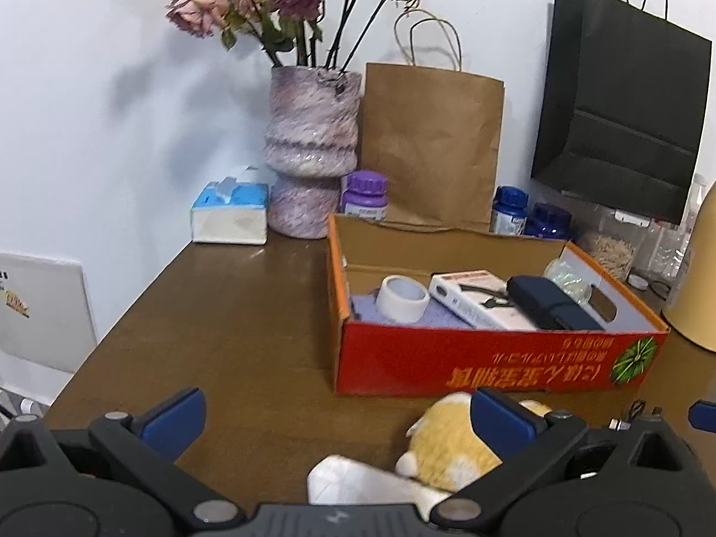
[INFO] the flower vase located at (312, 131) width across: 12 centimetres
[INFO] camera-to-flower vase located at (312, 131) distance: 50 centimetres
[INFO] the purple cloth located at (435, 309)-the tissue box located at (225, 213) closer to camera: The purple cloth
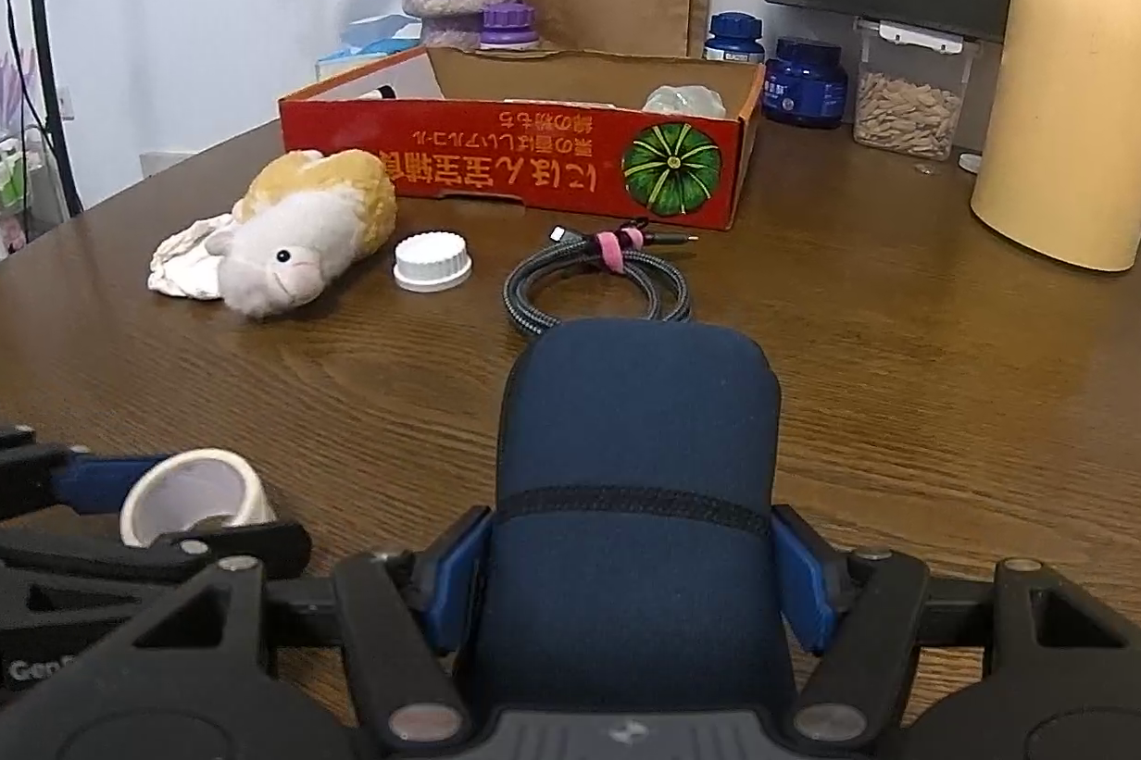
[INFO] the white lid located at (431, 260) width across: 4 centimetres
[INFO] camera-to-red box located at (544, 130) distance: 40 centimetres
